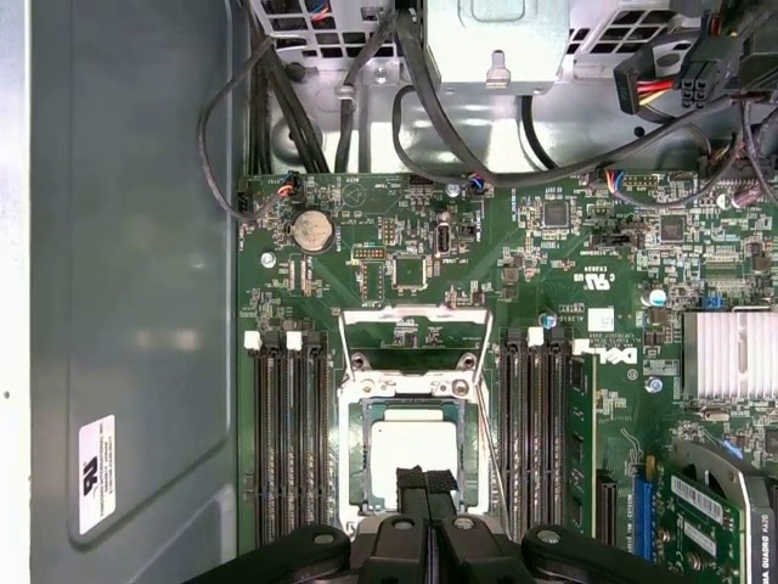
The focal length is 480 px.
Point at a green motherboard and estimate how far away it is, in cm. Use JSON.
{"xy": [557, 288], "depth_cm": 24.2}
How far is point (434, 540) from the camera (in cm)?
11.3
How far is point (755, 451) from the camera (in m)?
0.24
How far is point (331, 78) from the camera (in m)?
0.26
